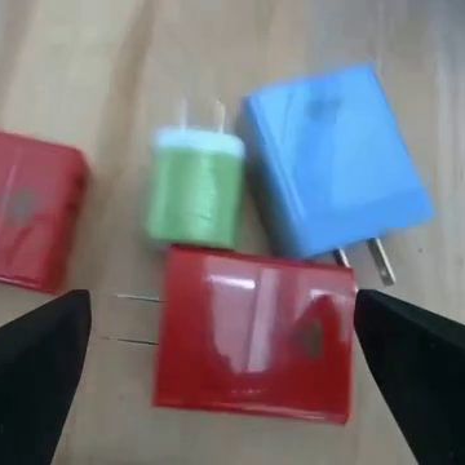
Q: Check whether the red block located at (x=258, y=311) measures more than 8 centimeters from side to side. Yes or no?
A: No
